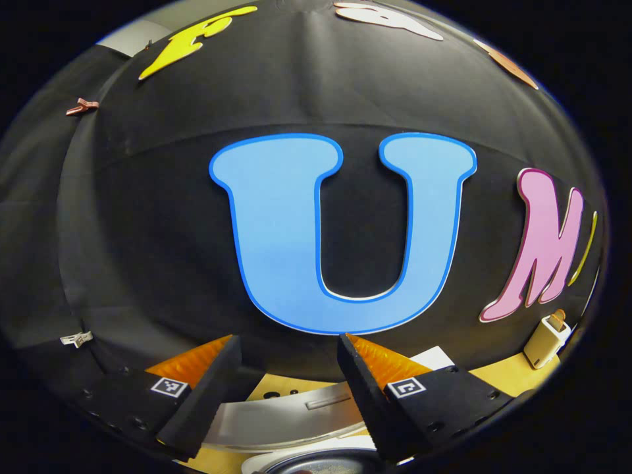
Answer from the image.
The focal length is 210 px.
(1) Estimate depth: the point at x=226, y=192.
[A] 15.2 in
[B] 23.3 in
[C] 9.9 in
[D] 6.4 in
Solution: C
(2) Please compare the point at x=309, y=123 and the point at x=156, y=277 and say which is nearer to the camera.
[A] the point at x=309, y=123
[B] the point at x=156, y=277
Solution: A
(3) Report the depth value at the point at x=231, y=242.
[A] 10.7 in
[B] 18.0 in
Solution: A
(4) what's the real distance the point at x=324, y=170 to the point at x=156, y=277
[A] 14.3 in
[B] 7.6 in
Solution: A
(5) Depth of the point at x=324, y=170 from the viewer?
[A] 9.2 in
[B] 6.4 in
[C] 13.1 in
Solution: A
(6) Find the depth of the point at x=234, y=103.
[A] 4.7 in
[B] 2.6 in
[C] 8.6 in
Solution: C
